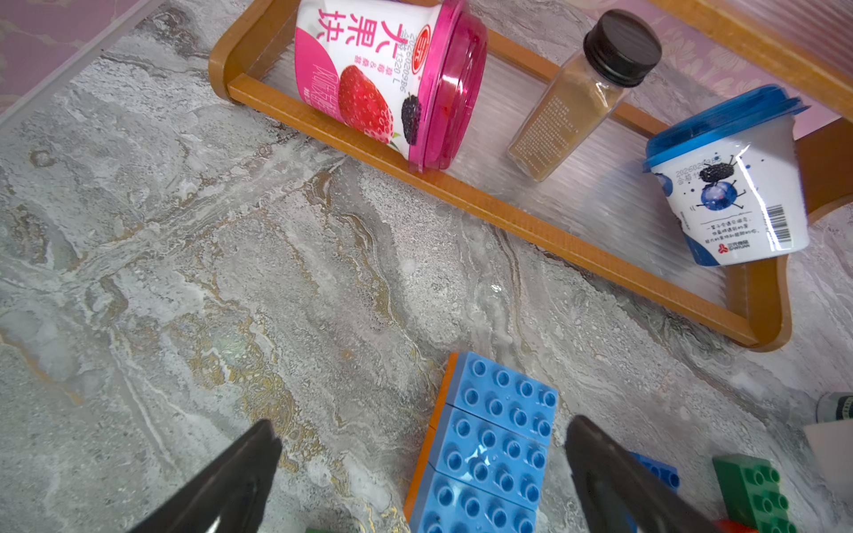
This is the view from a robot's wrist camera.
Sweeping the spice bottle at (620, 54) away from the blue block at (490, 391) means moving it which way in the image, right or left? right
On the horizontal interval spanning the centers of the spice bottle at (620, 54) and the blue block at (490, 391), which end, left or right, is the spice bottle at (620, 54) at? right
